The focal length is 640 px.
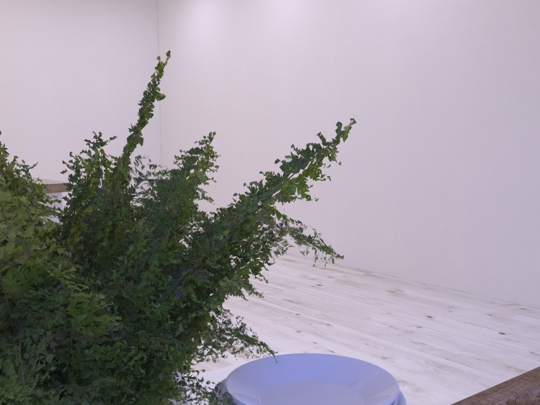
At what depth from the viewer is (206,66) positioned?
6470mm

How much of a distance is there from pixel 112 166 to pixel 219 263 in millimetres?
6680

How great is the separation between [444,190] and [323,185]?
46.1 inches

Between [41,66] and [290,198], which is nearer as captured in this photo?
[290,198]

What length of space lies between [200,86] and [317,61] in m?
1.79

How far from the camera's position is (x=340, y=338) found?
3.37 m

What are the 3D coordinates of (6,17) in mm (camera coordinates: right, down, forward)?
(-2627, -1843, 6115)

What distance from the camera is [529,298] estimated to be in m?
3.96

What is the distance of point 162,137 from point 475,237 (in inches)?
162

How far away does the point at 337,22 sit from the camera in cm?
499

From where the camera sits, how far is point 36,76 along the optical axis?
6.36 metres

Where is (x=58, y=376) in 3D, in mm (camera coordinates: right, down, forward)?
(-158, 130, 473)

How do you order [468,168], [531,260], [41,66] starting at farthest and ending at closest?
[41,66] > [468,168] > [531,260]

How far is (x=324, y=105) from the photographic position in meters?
5.18

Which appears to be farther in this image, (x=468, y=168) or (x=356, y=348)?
(x=468, y=168)

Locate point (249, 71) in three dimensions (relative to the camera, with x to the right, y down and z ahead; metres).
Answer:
(-0.19, -1.23, 5.92)

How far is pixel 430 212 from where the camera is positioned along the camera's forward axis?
14.7 ft

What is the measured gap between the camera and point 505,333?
136 inches

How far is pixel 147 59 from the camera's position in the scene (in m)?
7.13

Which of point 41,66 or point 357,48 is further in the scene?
point 41,66

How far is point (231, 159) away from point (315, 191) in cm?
122

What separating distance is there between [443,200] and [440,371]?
5.57 ft

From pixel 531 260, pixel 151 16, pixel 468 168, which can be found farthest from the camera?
pixel 151 16
